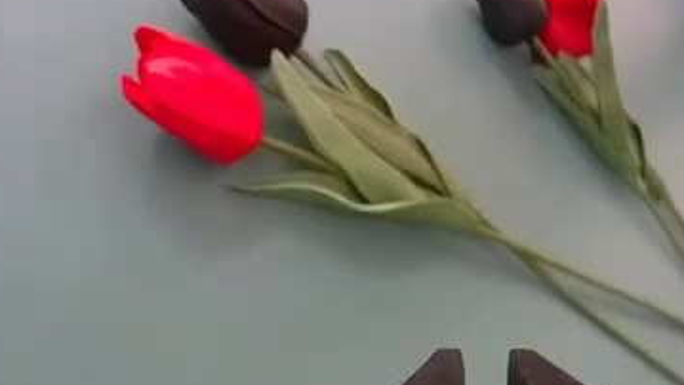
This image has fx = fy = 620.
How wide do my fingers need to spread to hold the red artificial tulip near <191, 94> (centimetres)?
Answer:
Probably around 3.1 centimetres.
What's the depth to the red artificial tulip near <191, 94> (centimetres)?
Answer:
The red artificial tulip near <191, 94> sits about 19.7 centimetres away.
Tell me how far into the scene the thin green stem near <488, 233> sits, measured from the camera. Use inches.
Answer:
Roughly 11.2 inches.
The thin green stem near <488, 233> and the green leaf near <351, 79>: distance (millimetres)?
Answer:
It's about 92 millimetres.
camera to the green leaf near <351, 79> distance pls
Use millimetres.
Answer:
The green leaf near <351, 79> sits about 269 millimetres away.
